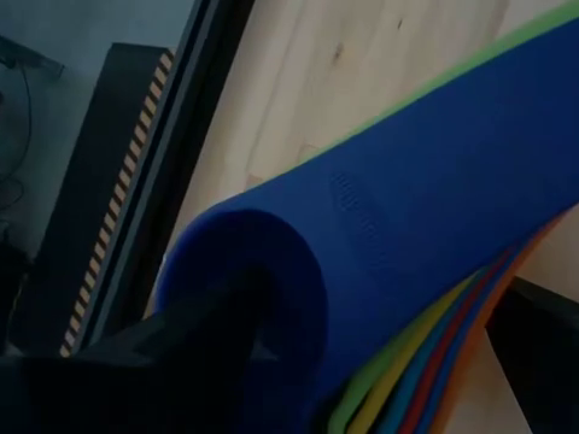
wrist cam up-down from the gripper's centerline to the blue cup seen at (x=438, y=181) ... 4 cm up.
